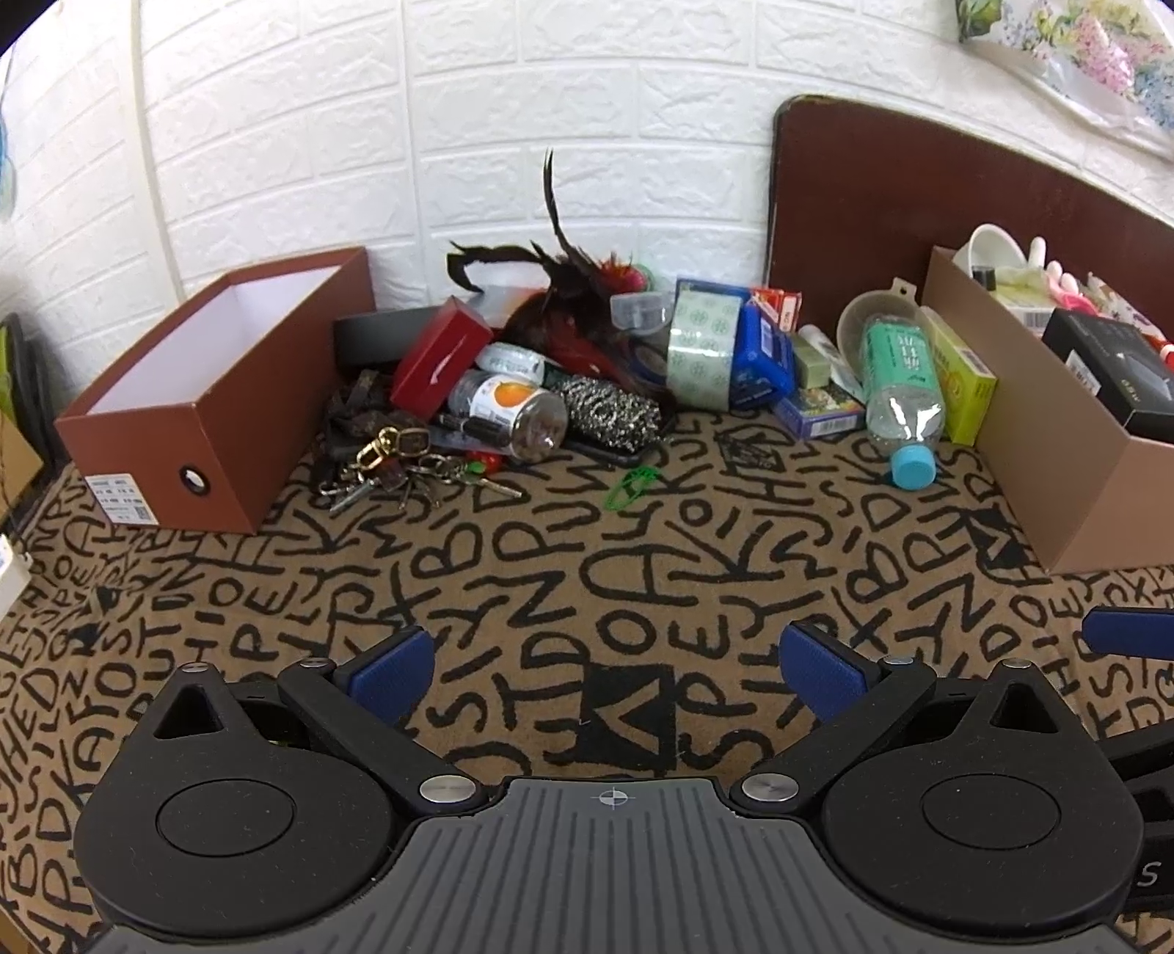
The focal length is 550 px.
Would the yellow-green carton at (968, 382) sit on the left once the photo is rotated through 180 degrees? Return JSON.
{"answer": "yes"}
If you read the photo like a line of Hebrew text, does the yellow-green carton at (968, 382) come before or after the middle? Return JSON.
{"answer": "before"}
